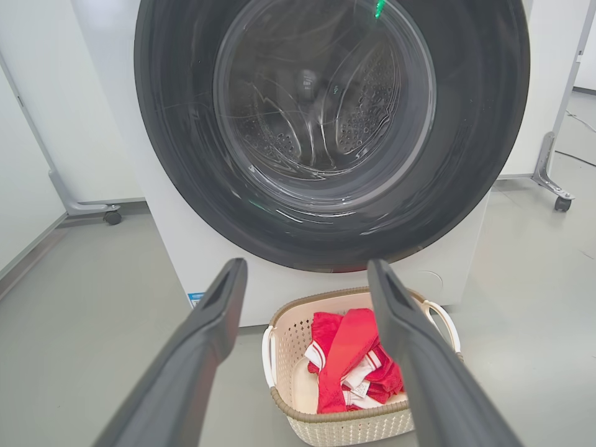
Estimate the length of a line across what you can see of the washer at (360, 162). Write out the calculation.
Actual size ≈ 51.1 cm
Opposite edges: (133, 162), (503, 162)
Apparent size = 503 - 133 = 370 px
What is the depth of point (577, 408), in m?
0.49
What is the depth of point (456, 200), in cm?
41.2
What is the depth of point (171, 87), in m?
0.38
